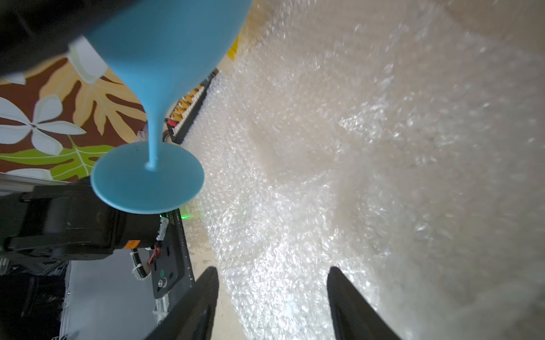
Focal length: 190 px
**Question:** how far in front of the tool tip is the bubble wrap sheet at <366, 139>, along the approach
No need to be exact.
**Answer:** 10 centimeters

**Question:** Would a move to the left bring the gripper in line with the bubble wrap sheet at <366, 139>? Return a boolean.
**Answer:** false

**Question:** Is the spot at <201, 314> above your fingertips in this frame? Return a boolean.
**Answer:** false

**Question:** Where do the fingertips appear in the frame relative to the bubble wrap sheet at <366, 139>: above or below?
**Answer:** below

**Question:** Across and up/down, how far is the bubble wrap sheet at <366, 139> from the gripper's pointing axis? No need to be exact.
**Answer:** 8 centimeters to the right, then 3 centimeters up

